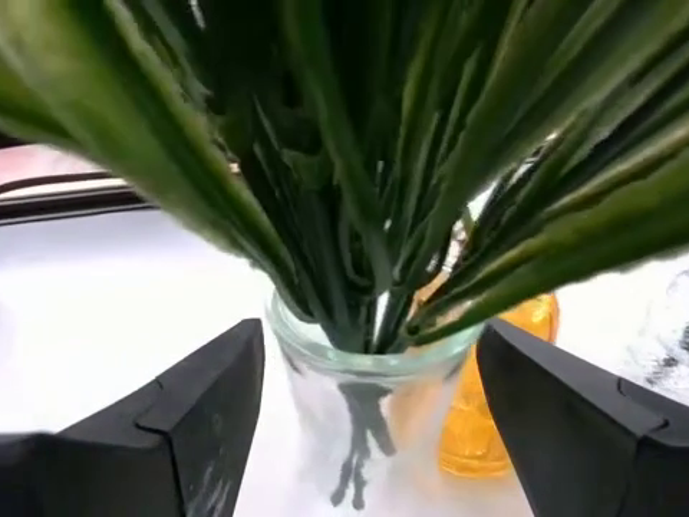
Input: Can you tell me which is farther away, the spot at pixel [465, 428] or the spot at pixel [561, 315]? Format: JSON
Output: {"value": "spot at pixel [561, 315]"}
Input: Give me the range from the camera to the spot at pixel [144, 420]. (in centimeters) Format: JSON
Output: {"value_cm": 6.0}
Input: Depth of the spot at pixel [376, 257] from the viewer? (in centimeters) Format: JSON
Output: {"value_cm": 6.8}
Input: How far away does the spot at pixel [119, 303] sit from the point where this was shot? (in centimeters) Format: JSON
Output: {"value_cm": 32.4}
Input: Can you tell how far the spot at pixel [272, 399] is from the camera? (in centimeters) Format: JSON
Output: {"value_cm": 25.3}
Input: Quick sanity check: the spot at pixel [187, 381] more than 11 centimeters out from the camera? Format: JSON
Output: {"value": false}
